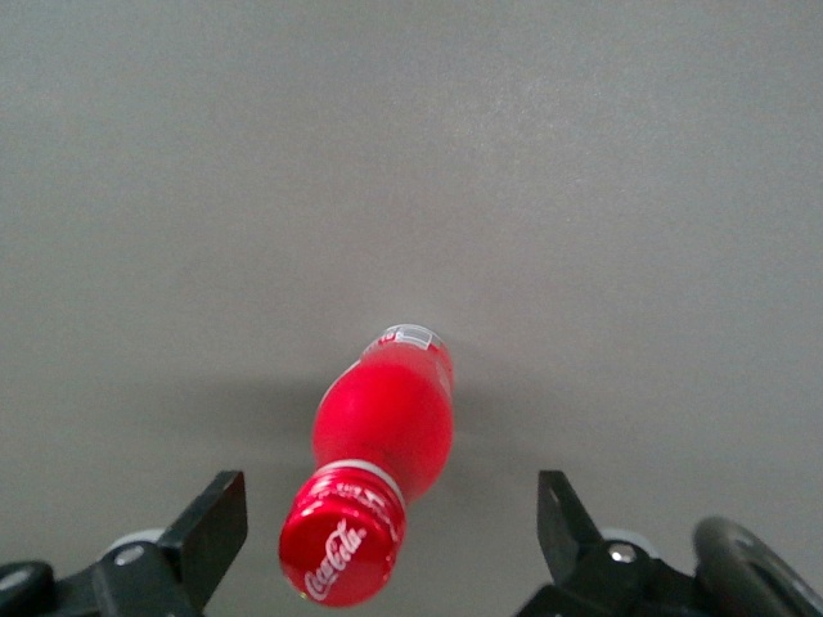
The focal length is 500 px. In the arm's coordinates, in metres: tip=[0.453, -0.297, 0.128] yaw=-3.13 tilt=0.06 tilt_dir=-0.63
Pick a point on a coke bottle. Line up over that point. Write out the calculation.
Coke bottle: at (383, 437)
Going straight down, the gripper lands at: (386, 479)
Gap right in the picture ≈ 0.002 m
Gap up in the picture ≈ 0.021 m
Picture right, in the arm's axes = (cos(yaw), sin(yaw)) = (cos(-3.13), sin(-3.13)) = (-1.000, -0.012)
Picture up, in the arm's axes = (-sin(yaw), cos(yaw)) = (0.012, -1.000)
Move = gap right * picture right + gap up * picture up = 0.002 * (-1.000, -0.012) + 0.021 * (0.012, -1.000) = (-0.002, -0.021) m
New position = tip + move = (0.453, -0.297) + (-0.002, -0.021) = (0.451, -0.318) m
Distance to move = sqrt((-0.002)^2 + (-0.021)^2) = 0.021 m
Already lined up (within 0.02 m)? 0.021 >= 0.02, so no
